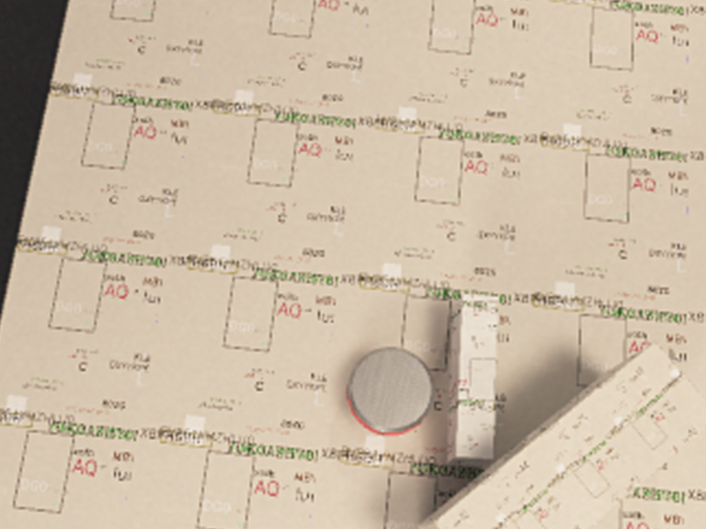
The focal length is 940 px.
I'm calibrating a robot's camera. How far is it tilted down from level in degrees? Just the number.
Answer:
73
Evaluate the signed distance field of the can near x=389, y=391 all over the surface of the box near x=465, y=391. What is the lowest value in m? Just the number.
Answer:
0.018
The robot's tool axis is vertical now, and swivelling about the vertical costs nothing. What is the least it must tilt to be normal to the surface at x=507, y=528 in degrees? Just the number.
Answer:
0
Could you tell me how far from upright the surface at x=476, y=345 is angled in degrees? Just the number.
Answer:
90
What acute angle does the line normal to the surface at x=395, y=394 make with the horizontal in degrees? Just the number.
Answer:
90
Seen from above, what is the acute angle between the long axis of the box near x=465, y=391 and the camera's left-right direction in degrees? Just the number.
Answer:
86
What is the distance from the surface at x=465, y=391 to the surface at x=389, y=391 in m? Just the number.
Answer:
0.078
